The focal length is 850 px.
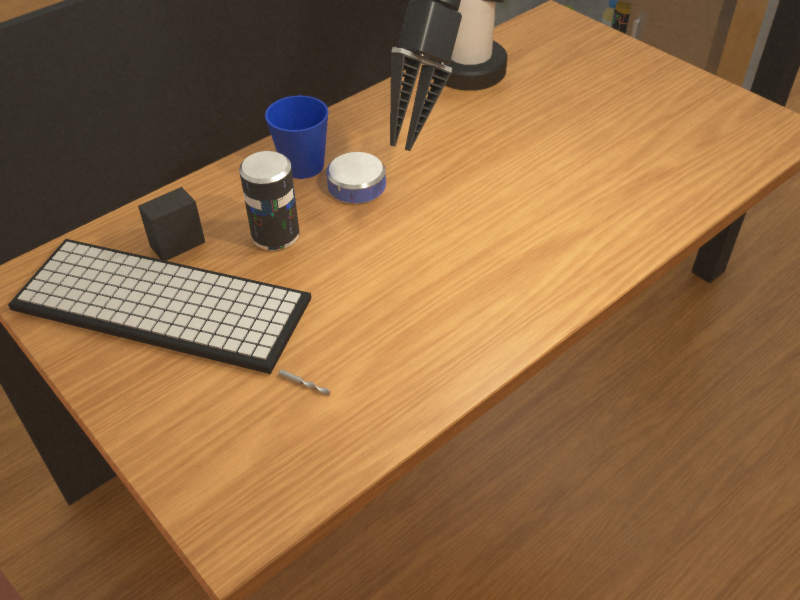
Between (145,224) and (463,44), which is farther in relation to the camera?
(463,44)

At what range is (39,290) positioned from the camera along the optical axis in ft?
3.558

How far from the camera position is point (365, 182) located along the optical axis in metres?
1.197

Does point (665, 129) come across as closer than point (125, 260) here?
No

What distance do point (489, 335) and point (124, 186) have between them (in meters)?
0.842

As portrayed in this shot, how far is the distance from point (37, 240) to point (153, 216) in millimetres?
517

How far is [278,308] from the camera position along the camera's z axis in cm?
105.7

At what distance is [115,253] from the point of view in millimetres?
1131

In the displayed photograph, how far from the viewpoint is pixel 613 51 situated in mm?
1503

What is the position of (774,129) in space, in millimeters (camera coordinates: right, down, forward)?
(587, -267, 1333)

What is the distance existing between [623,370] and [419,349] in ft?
4.236

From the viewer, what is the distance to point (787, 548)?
183.9 cm

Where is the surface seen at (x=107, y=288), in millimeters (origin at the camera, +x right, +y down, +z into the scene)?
(-372, -15, 1081)

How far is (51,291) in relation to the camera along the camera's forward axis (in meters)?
1.079

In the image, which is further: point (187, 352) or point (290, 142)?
point (290, 142)

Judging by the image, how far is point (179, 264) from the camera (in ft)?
3.658

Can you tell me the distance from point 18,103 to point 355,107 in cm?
52.9

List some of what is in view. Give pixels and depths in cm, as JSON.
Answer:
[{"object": "can", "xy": [356, 178], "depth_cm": 120.3}, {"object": "box", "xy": [172, 224], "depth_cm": 111.0}]
